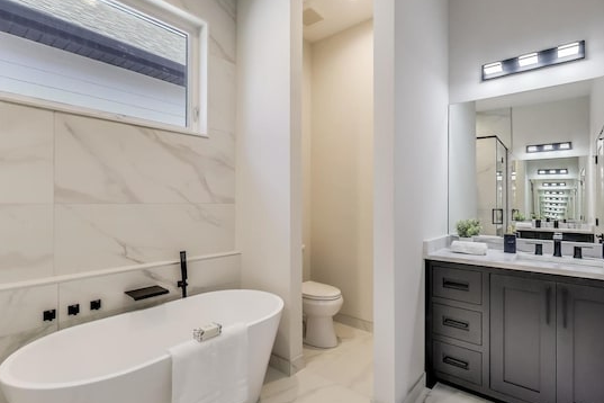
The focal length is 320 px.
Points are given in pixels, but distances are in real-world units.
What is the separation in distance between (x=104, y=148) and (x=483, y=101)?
2.73 m

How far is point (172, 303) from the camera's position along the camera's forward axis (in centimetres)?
224

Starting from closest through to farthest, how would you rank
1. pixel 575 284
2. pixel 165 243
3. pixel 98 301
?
pixel 575 284, pixel 98 301, pixel 165 243

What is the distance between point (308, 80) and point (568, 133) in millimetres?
2499

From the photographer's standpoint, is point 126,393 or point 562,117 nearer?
point 126,393

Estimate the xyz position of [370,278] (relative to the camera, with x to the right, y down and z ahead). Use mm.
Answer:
(692, 771, 3109)

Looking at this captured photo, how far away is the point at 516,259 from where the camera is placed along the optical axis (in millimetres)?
1956

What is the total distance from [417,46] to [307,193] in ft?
6.21

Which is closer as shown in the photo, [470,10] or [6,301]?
[6,301]

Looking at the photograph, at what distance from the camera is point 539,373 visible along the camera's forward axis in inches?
67.9

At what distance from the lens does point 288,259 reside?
2.43 m

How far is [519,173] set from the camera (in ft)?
7.58

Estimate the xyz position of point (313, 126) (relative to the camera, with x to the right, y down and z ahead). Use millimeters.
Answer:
(138, -841, 3605)

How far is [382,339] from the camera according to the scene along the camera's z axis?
1.81m

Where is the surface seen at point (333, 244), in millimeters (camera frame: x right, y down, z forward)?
(348, 469, 3387)

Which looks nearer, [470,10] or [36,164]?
[36,164]

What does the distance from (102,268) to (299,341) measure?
1458 millimetres

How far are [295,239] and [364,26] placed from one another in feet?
7.46

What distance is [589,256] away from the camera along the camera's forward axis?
1.97 m

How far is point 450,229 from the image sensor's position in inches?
99.1

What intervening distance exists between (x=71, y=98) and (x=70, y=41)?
395 millimetres

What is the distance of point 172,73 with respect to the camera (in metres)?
2.68

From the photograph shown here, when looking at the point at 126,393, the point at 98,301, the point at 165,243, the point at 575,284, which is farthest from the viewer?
the point at 165,243
